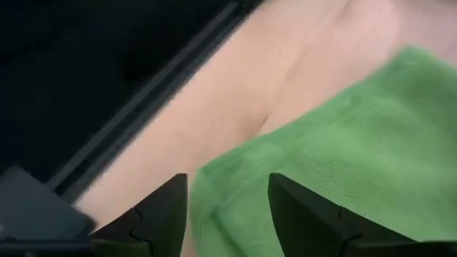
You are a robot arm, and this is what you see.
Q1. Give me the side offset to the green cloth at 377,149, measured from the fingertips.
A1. It's 3.4 in to the right.

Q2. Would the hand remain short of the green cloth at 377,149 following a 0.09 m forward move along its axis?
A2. nope

